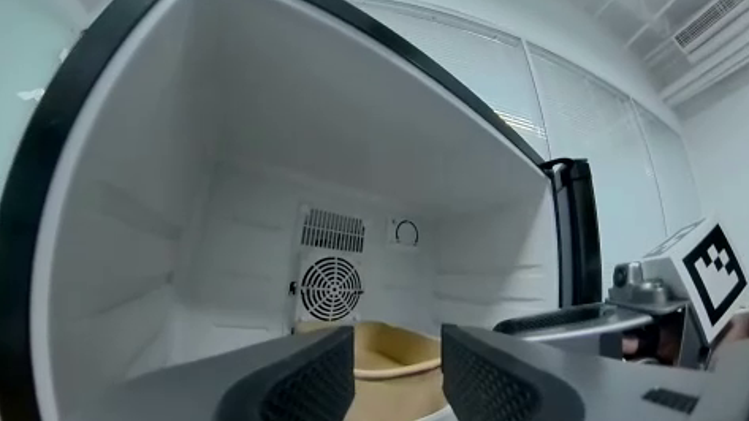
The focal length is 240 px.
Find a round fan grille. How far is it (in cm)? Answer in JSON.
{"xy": [331, 284], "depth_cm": 28.5}
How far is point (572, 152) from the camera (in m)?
0.986
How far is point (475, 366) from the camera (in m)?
0.071
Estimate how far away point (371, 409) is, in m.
0.131
